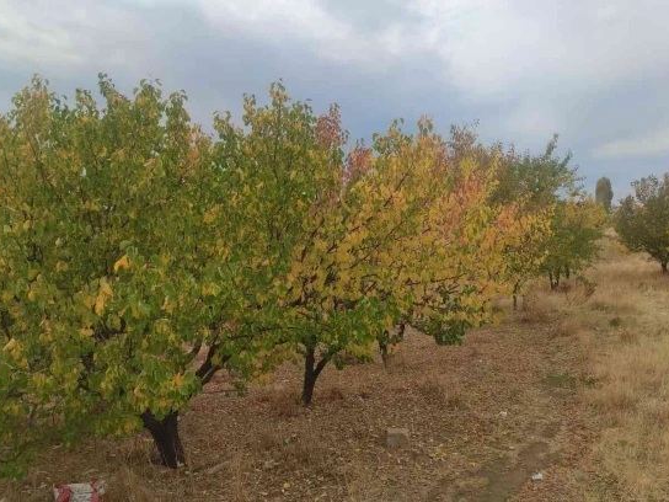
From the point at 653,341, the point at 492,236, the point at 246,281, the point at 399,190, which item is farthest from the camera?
the point at 653,341

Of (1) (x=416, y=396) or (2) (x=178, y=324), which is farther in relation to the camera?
(1) (x=416, y=396)

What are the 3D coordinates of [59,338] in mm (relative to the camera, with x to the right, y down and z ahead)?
(-2225, 711, 4281)

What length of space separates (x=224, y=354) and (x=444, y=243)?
346cm

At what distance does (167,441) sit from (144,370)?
13.1ft

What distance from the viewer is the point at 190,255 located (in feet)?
17.6

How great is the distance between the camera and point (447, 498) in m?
6.79

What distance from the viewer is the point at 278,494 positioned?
693 centimetres

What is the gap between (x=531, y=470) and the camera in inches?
297

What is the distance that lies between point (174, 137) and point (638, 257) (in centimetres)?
3847

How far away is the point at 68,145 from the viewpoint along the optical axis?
5601mm

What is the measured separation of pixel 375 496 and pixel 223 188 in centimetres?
426

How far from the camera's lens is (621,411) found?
9363 mm

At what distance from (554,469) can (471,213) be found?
12.2 feet

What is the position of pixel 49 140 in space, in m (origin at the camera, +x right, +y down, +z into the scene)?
(-3.07, -1.19, 5.69)

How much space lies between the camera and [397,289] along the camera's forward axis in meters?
6.99

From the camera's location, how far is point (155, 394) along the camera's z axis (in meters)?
4.58

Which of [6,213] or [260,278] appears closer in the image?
[6,213]

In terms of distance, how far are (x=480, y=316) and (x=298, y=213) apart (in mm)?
3513

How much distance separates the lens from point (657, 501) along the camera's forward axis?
6468mm

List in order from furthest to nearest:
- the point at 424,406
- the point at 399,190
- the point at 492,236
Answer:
the point at 424,406
the point at 492,236
the point at 399,190

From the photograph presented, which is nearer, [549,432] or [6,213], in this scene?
[6,213]

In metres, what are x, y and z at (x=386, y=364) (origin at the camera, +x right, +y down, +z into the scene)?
(1.30, 2.84, 13.48)
